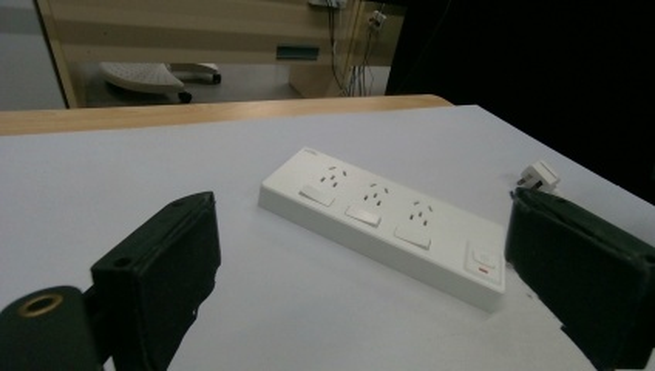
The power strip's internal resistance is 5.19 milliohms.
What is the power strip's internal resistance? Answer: The power strip's internal resistance is 5.19 milliohms.
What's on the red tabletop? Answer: The tabletop is white, not red, and it has a power strip and a small plug on it.
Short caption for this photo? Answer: Power strip between gripper jaws
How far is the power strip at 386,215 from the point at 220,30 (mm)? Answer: 1327
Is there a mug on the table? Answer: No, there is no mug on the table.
